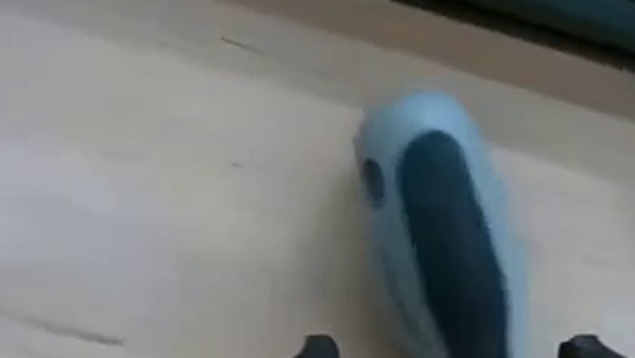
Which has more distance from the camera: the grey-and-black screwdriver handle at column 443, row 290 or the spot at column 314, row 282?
the spot at column 314, row 282
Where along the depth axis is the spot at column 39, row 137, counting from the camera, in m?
0.152 metres
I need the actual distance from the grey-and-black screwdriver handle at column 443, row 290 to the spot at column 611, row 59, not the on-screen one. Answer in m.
0.070 metres
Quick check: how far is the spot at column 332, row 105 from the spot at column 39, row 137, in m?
0.065 metres
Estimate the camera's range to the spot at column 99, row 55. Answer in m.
0.152 metres
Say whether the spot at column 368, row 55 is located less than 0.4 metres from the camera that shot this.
yes
